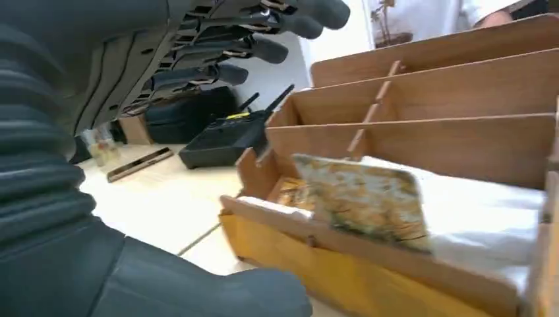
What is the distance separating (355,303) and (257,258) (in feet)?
0.295

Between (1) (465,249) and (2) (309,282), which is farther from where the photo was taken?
(2) (309,282)

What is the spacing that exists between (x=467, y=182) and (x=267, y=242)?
0.134 meters

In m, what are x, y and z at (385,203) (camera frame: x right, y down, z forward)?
(0.043, 0.017, 0.114)

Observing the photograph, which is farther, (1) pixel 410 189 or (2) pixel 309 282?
(2) pixel 309 282

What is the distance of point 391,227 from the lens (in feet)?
0.405

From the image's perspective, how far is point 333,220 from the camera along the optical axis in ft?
0.485

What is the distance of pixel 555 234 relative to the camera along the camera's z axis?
10.8cm

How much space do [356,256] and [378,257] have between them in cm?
1.3

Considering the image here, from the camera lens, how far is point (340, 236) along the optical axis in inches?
5.88

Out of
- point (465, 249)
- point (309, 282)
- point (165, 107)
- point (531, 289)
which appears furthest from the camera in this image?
point (165, 107)

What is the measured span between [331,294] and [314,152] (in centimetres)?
11.0

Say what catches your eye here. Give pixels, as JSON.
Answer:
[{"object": "light wooden table", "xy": [158, 205]}, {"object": "divided wooden card box", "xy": [408, 133]}]

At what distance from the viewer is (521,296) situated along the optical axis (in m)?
0.101

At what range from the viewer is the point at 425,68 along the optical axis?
226mm

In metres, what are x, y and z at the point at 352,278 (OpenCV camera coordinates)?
(0.041, 0.065, 0.158)

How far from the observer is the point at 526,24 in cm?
17.8

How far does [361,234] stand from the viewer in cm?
14.2
